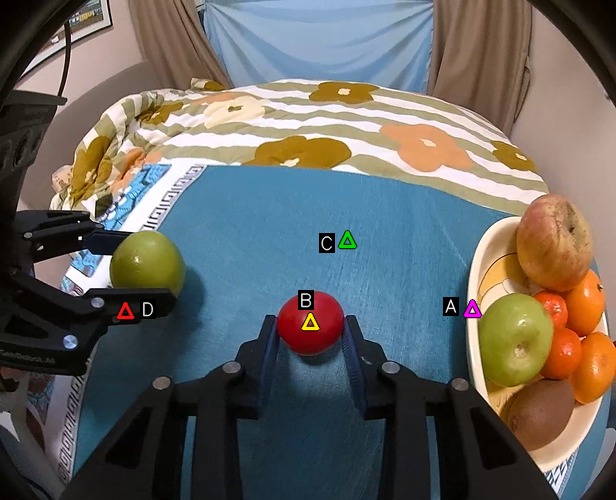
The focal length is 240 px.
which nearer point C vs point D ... Point D
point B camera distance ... 10.5 cm
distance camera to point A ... 10.2 cm
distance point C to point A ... 10.2 cm
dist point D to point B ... 9.2 cm
